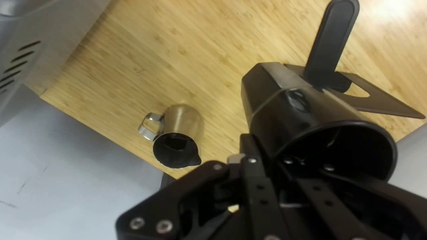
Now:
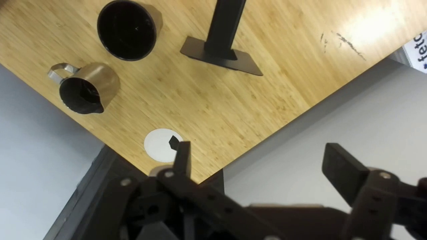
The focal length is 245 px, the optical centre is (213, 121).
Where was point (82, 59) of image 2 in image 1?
[161, 102]
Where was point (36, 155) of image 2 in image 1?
[108, 199]
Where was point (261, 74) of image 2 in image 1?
[421, 113]
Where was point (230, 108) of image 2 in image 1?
hidden
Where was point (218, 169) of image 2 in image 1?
hidden
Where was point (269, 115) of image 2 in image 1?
hidden
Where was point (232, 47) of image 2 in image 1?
[336, 69]
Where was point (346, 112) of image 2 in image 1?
out of view
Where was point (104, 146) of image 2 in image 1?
[163, 173]
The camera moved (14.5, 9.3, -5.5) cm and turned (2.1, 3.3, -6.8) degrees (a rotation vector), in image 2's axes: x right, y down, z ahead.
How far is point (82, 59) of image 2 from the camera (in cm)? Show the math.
In image 1: (161, 102)
Lens distortion: small
Corrected for the turn = (161, 102) rotated by (-2.1, -3.3, 6.8) degrees = (148, 104)
Disparity in x = 148 - 82 = 66 px
Pixels from centre = 148 - 213 = -65 px
Depth = (focal length * move right - pixels from centre * move ahead) / disparity = (245 * 14.5 - (-65) * (-5.5)) / 66 = (3552.5 - 357.5) / 66 = 3195 / 66 = 48.4 cm
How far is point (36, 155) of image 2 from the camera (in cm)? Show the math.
In image 1: (108, 199)
Lens distortion: small
Corrected for the turn = (108, 199) rotated by (-2.1, -3.3, 6.8) degrees = (80, 197)
Disparity in x = 80 - 36 = 44 px
Pixels from centre = 80 - 213 = -133 px
Depth = (focal length * move right - pixels from centre * move ahead) / disparity = (245 * 14.5 - (-133) * (-5.5)) / 44 = (3552.5 - 731.5) / 44 = 2821 / 44 = 64.1 cm
